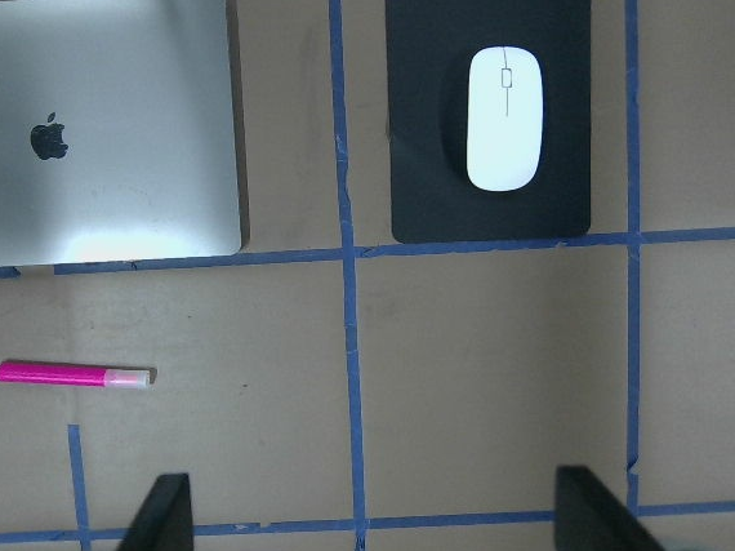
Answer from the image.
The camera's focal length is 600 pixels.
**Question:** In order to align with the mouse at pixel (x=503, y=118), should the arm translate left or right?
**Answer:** right

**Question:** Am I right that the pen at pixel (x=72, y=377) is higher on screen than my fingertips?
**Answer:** yes

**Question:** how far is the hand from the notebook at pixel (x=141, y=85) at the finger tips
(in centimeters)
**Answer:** roughly 42cm

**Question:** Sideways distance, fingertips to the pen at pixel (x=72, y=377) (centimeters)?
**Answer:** left: 23cm

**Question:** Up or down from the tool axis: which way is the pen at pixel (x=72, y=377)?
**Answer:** down

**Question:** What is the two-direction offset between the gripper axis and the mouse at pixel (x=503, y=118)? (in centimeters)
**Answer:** right: 13cm and up: 14cm

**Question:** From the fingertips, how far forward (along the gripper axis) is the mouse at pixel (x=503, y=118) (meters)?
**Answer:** roughly 0.33m

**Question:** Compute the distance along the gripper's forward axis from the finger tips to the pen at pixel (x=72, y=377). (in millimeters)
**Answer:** roughly 346mm

